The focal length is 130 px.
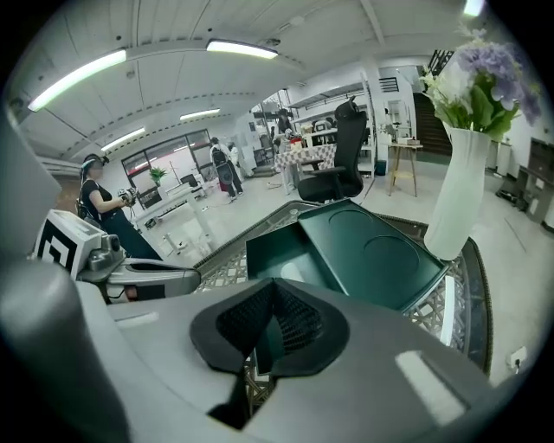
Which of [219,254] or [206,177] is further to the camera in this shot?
[206,177]

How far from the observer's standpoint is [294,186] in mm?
2594

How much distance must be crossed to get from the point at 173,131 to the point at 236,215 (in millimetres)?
4291

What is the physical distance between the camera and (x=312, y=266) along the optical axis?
0.249 meters

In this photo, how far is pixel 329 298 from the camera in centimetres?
7.4

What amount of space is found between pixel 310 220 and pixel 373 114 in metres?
3.322

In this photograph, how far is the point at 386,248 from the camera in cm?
15.5

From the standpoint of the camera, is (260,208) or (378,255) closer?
(378,255)

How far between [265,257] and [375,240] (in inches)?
8.75

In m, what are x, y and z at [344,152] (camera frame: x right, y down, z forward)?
(0.583, -0.562, 1.004)

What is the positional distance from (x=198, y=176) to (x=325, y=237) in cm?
500.0

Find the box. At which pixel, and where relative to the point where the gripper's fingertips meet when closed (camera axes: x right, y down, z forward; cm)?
(363,250), offset (13.3, -0.4, 6.3)

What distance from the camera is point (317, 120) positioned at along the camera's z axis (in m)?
2.787

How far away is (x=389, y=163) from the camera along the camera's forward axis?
88.42 inches

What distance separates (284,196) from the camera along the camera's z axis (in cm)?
239.4

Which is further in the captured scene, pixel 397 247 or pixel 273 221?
pixel 273 221

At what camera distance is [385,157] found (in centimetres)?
213.4

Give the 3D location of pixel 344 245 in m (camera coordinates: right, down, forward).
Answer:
(0.106, 0.044, 0.189)
